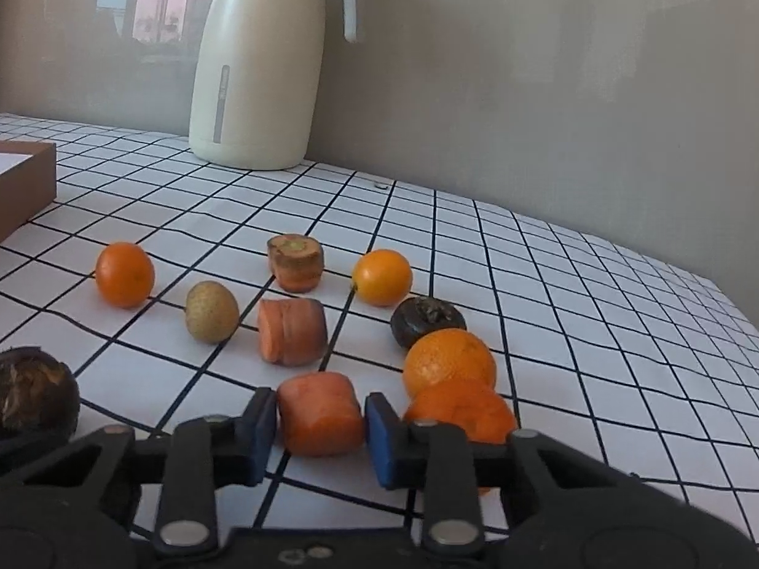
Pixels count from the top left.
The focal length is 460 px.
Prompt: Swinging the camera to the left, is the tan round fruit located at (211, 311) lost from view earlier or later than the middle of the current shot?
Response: Later

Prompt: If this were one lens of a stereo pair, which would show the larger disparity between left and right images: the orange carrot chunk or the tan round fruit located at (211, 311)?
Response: The orange carrot chunk

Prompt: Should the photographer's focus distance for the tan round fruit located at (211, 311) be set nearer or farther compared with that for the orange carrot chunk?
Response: Farther

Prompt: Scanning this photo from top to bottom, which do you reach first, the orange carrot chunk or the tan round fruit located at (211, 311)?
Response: The tan round fruit

